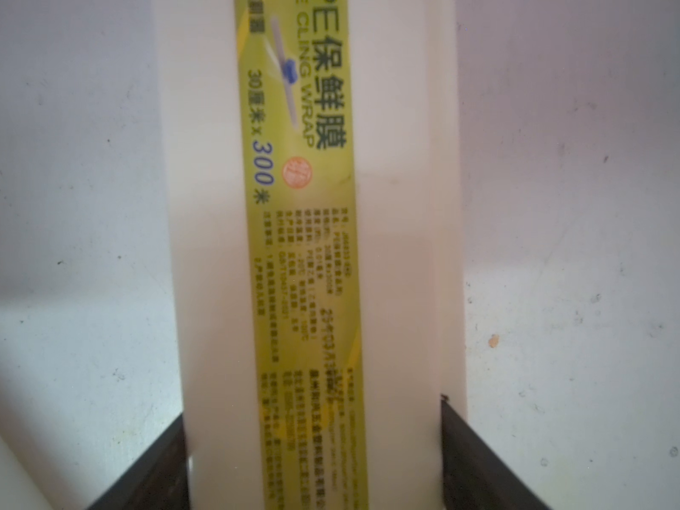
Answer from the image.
whether the spot at pixel (550, 324) is farther from the viewer than the spot at pixel (81, 261)
Answer:
yes
Depth reading at the spot at pixel (23, 39)?
Answer:
approx. 15.0 cm
What depth would a depth sensor at the camera report for the spot at pixel (101, 263)?
Answer:
approx. 16.0 cm
